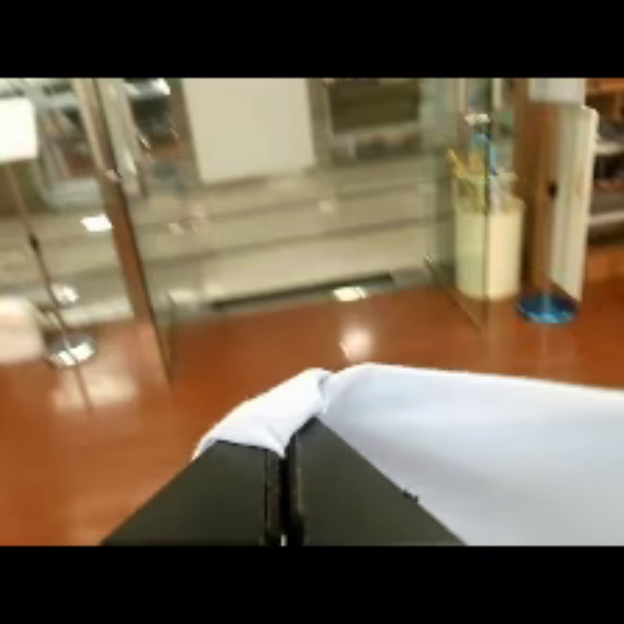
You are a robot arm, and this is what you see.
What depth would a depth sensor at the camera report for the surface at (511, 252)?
2.59 meters

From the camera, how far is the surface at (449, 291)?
2.78 meters

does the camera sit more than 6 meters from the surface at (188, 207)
no

